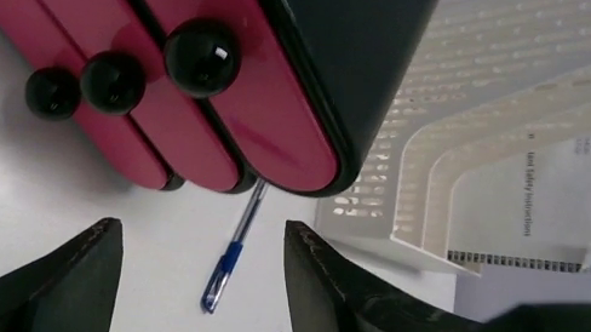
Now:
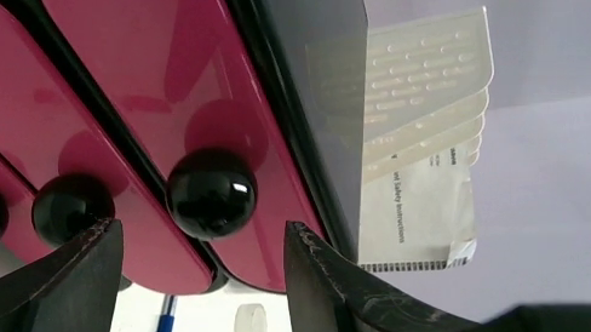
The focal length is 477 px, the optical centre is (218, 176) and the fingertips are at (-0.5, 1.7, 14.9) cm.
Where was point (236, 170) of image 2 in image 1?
[219, 35]
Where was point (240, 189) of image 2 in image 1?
[221, 53]
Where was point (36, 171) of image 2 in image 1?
[90, 47]
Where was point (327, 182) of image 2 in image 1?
[314, 62]
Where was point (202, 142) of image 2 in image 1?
[197, 12]
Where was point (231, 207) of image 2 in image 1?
[211, 65]
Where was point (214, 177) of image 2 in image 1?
[200, 39]
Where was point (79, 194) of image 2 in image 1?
[114, 65]
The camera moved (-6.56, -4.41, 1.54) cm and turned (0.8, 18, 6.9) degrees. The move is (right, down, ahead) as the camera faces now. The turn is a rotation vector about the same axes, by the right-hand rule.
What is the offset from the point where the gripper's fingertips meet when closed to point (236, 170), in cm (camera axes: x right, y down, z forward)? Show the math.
In image 1: (219, 35)
Lens distortion: small
Corrected for the turn = (219, 35) rotated by (-0.8, -18, -6.9) degrees = (47, 45)
Disparity in x = 47 − 236 = -189 px
Pixels from centre = 47 − 218 = -171 px
Depth = (focal length × move right − pixels from centre × move ahead) / disparity = (477 × (-6.56) − (-171) × 1.54) / (-189) = (-3129.12 − (-263.34)) / (-189) = -2865.78 / (-189) = 15.2 cm
Right of the camera = (x − centre x) × depth / focal length = (236 − 218) × 15.2 / 477 = 0.6 cm
Down from the camera = (y − centre y) × depth / focal length = (170 − 176) × 15.2 / 477 = -0.2 cm
From the fingertips = (right, down, depth) − fingertips = (0.6, -0.2, 15.2) − (-0.5, 1.7, 14.9) = (1.1, -1.9, 0.3) cm
Is that point where the fingertips would close? no
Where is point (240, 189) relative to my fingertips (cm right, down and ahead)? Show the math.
In image 1: (221, 53)
Lens distortion: small
Corrected for the turn = (221, 53) rotated by (-0.8, -18, -6.9) degrees = (51, 64)
Disparity in x = 51 − 240 = -189 px
Pixels from centre = 51 − 218 = -167 px
Depth = (focal length × move right − pixels from centre × move ahead) / disparity = (477 × (-6.56) − (-167) × 1.54) / (-189) = (-3129.12 − (-257.18)) / (-189) = -2871.94 / (-189) = 15.2 cm
Right of the camera = (x − centre x) × depth / focal length = (240 − 218) × 15.2 / 477 = 0.7 cm
Down from the camera = (y − centre y) × depth / focal length = (189 − 176) × 15.2 / 477 = 0.4 cm
From the fingertips = (right, down, depth) − fingertips = (0.7, 0.4, 15.2) − (-0.5, 1.7, 14.9) = (1.2, -1.3, 0.3) cm
Is that point where the fingertips would close? maybe
